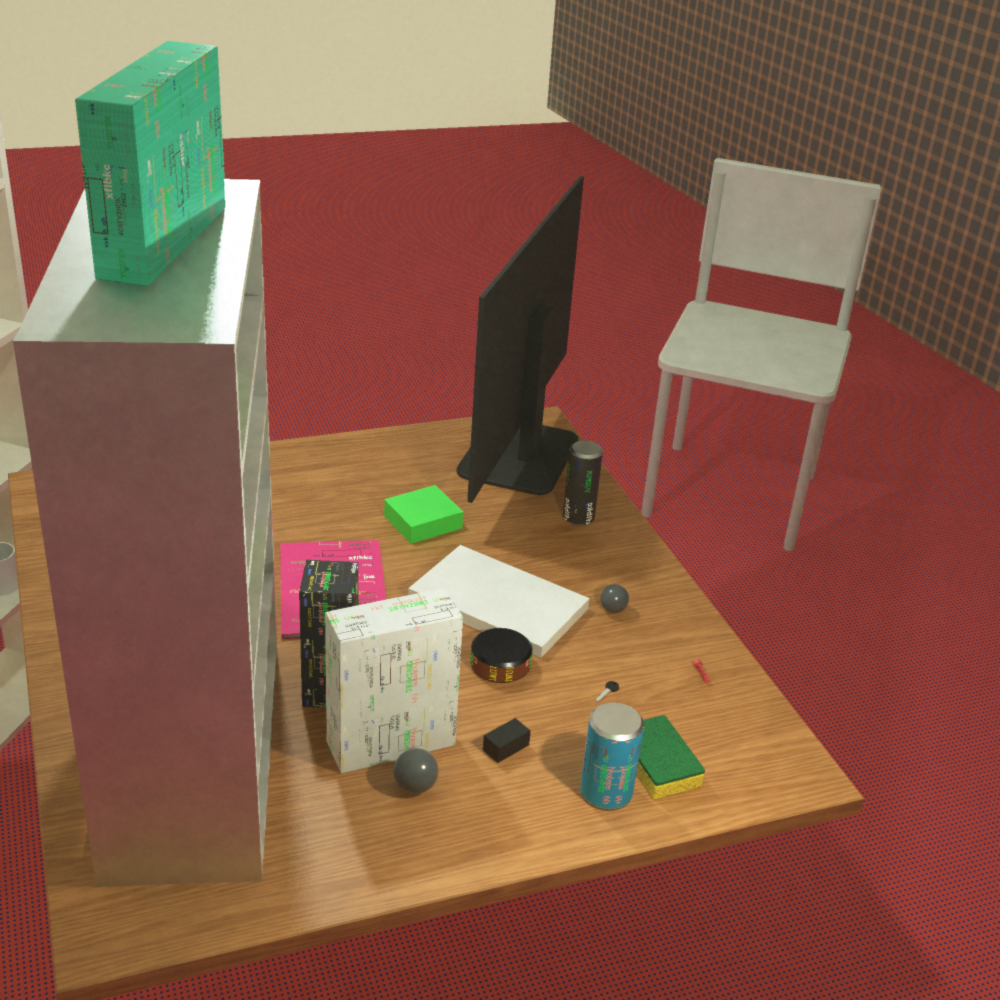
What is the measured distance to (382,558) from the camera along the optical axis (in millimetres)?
2038

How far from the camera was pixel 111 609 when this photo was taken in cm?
127.3

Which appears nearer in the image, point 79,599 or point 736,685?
point 79,599

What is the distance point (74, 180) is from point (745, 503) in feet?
10.530

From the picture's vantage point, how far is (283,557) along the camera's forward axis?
2.009 metres

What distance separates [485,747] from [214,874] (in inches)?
14.93

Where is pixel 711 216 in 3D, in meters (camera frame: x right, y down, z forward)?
(0.549, -0.736, 3.434)

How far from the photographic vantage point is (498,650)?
181.5 cm

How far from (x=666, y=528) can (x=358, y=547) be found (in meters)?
1.570

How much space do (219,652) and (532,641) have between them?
0.634 metres

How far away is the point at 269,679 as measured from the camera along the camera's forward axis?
1766 mm

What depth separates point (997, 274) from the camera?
13.668 feet

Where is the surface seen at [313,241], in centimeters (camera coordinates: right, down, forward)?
(-69.7, -96.6, 494.6)

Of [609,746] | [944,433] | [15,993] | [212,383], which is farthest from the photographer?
[944,433]

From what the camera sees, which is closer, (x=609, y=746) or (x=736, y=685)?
(x=609, y=746)

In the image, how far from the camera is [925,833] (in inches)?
102.96

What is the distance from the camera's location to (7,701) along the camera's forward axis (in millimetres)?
2746
